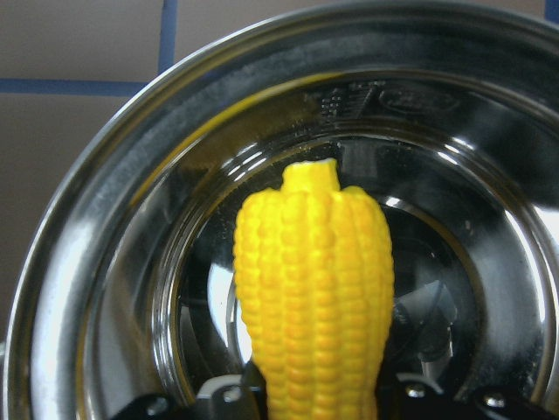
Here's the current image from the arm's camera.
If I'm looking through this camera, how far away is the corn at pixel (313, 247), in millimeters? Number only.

119

